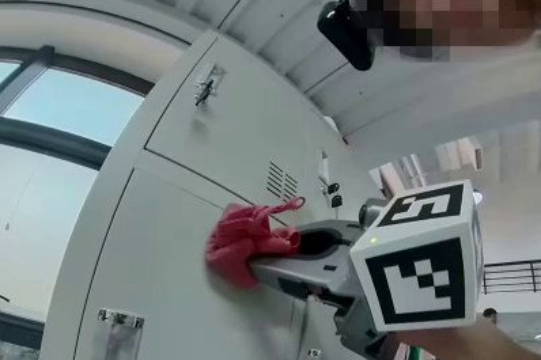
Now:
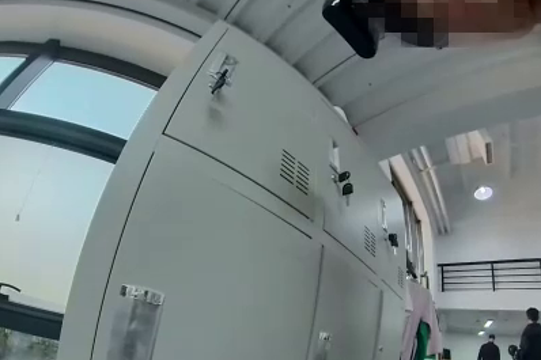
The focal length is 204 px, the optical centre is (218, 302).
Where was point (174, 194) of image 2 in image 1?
[155, 212]
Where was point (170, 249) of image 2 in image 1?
[150, 269]
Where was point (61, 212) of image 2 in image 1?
[51, 222]
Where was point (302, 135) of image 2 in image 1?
[290, 147]
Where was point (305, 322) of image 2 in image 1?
[292, 339]
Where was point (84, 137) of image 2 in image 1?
[75, 146]
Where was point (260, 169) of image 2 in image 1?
[245, 183]
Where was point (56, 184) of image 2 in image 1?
[46, 193]
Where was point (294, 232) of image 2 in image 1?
hidden
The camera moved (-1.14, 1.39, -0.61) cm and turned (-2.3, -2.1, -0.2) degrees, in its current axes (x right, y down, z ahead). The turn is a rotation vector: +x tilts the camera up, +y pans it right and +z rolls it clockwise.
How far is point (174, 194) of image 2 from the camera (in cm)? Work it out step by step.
Same point in image 1: (155, 212)
Lens distortion: too large to triangulate
Estimated depth: about 20.3 cm
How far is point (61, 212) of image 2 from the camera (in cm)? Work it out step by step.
Same point in image 1: (51, 222)
Lens distortion: too large to triangulate
Estimated depth: about 69.6 cm
